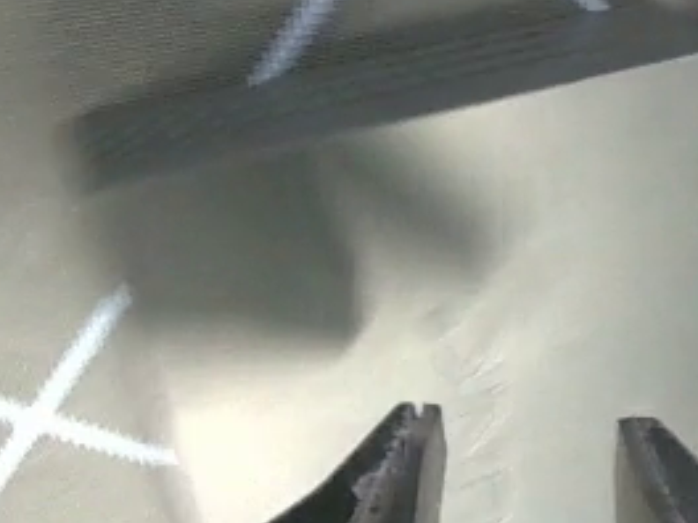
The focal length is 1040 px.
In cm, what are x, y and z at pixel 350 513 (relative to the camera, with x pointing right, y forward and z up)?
(0.0, 10.3, -2.5)

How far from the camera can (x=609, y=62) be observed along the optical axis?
15.7cm

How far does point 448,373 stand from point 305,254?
34 millimetres

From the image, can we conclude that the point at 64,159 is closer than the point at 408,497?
No

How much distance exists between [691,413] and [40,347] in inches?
4.49

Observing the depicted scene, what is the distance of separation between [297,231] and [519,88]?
39 mm

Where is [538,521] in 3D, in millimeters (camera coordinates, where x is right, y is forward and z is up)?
(35, 190, -49)

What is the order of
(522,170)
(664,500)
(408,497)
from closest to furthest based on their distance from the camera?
(664,500)
(408,497)
(522,170)

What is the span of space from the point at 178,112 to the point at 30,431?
61mm

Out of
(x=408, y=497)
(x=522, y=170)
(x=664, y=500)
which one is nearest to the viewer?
(x=664, y=500)

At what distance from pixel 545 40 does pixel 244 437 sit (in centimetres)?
8.0

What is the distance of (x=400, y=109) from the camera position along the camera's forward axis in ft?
0.49

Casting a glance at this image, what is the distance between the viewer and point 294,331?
156mm

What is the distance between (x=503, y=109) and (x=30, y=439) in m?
0.10

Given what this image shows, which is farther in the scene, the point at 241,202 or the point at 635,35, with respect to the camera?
the point at 635,35

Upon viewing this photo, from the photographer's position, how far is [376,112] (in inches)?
5.90

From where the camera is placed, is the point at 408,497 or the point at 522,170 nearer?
the point at 408,497

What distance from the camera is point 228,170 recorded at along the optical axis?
0.14 meters

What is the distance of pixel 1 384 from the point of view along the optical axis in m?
0.17

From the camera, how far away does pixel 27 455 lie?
0.600ft

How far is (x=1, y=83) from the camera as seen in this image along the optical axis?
0.15 metres

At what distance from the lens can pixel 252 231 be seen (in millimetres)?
147

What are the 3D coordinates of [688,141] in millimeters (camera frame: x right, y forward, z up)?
(54, 162, 20)
